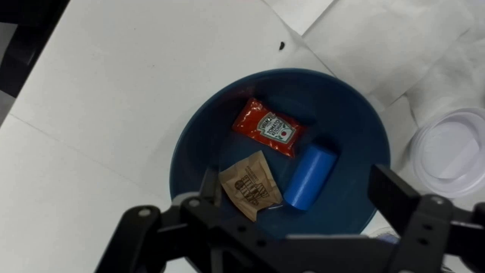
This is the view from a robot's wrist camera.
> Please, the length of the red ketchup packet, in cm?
5.8 centimetres
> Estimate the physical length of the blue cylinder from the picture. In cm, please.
6.2 centimetres
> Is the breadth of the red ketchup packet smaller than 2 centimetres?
no
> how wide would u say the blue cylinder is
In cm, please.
2.9 centimetres
